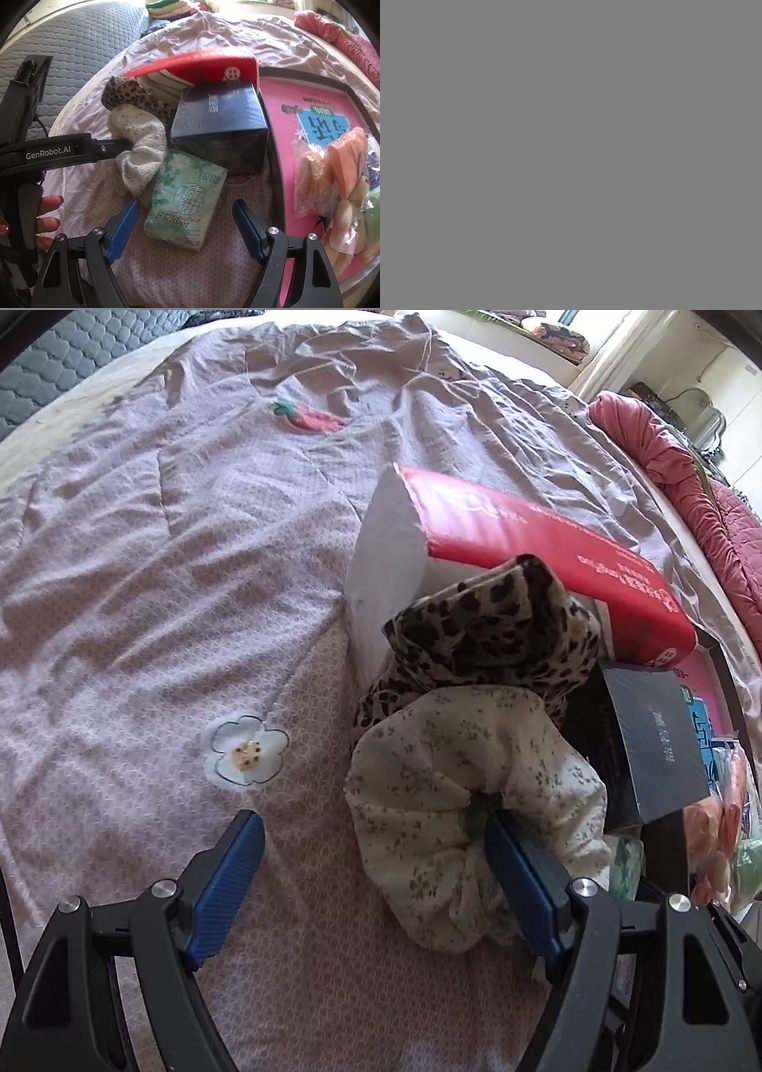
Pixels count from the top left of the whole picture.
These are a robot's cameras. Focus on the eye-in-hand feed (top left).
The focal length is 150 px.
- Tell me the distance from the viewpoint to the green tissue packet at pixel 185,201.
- About 10.3 centimeters from the camera.
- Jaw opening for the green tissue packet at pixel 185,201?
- Looks like 5.0 centimeters.
